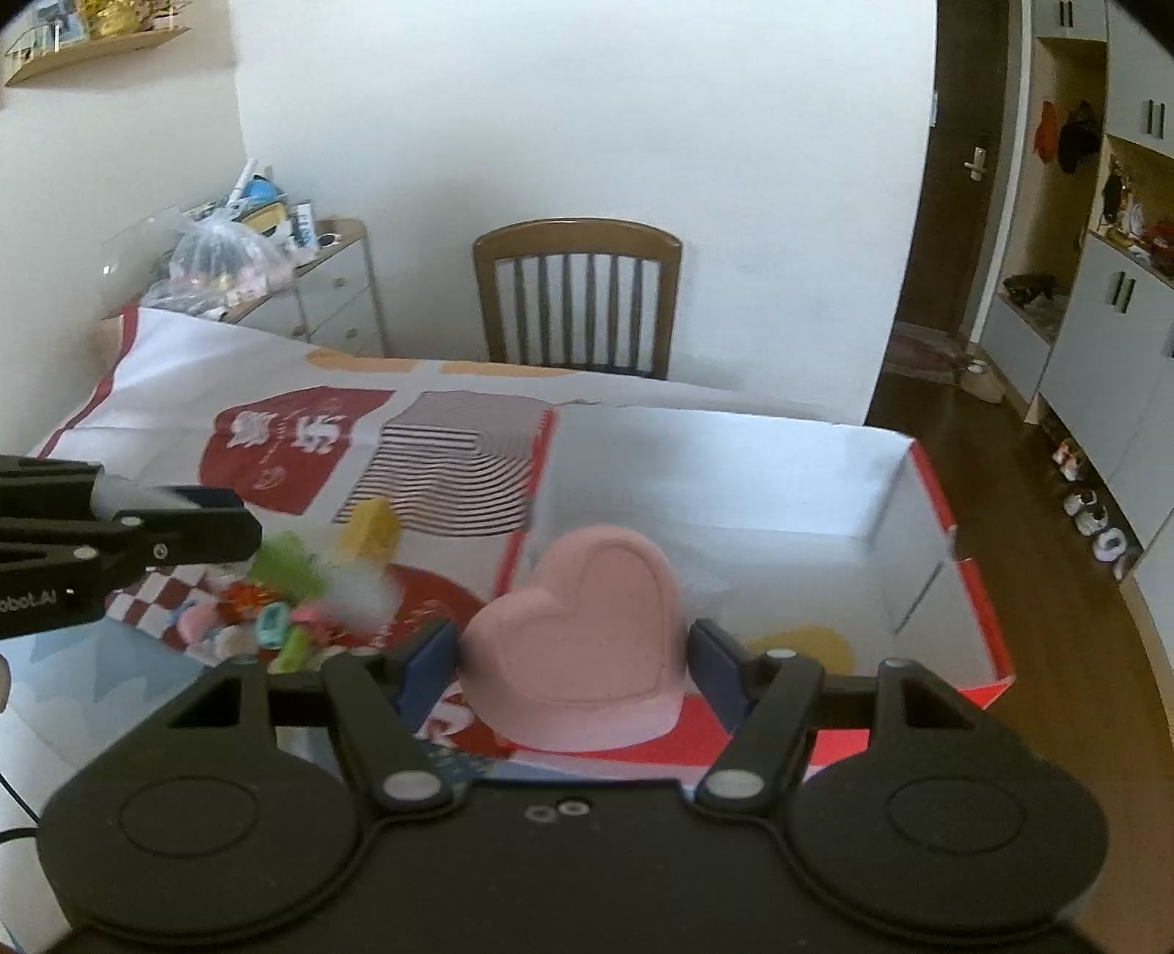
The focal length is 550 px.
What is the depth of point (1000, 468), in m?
1.674
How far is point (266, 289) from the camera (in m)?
0.873
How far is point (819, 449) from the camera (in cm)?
37.7
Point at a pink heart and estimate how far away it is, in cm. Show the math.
Location: (580, 632)
Edges: (573, 530), (573, 752)
Size in the image = 752 - 530 = 222 px
True size ≈ 5.8 cm
Distance = focal length × true size / size in the image = 550 × 5.8 / 222 = 14.4 cm
